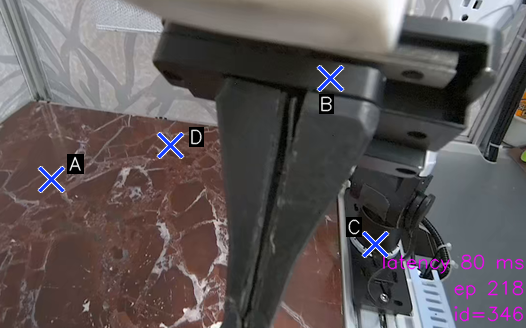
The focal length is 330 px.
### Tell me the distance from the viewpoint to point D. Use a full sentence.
Looking through the camera, point D is about 65.1 cm away.

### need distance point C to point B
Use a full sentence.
The real-world distance between point C and point B is approximately 41.5 cm.

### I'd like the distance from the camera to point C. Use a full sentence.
The camera sees point C at a depth of 46.5 cm.

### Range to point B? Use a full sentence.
In this image, the depth of point B is roughly 9.2 cm.

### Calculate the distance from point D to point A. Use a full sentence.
The 3D distance between point D and point A comes to 21.5 cm.

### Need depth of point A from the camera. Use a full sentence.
From the viewpoint of this photo, point A is 55.8 cm away.

